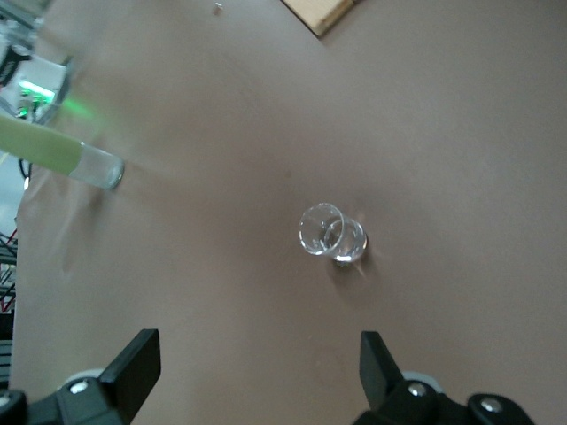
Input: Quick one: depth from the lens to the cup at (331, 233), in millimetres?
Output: About 373 millimetres from the camera.
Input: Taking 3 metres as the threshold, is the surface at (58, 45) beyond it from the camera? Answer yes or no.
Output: no
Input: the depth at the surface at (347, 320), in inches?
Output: Around 13.3 inches.
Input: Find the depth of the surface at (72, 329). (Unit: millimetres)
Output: Its depth is about 637 millimetres.
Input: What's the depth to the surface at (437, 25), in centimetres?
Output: Roughly 36.8 centimetres.
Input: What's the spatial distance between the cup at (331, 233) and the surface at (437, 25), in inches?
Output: About 10.0 inches.
